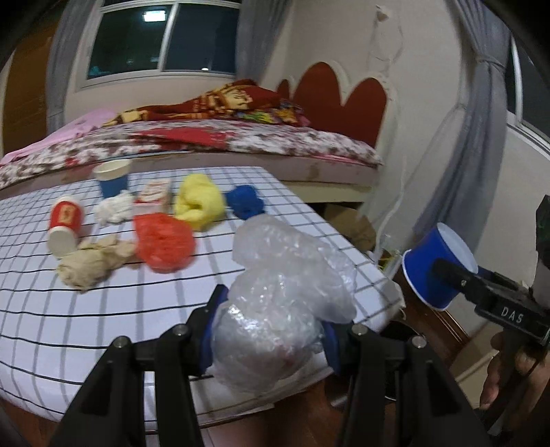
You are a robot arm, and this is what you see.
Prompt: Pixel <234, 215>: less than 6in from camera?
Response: no

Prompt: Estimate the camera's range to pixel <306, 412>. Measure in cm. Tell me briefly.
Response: The camera sees pixel <306, 412> at a depth of 41cm.

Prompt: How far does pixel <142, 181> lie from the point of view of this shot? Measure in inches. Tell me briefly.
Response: From where the picture was taken, pixel <142, 181> is about 17in away.

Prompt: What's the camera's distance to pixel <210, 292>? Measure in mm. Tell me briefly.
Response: In camera coordinates, pixel <210, 292> has a depth of 211mm.

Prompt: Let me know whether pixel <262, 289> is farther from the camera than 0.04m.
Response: yes

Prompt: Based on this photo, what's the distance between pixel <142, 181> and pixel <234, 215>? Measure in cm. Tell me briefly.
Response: The distance from pixel <142, 181> to pixel <234, 215> is 28cm.

